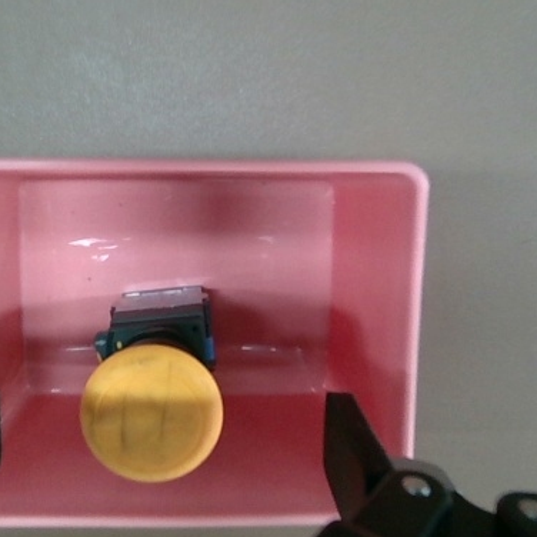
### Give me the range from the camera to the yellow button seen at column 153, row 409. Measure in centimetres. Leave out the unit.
14.6

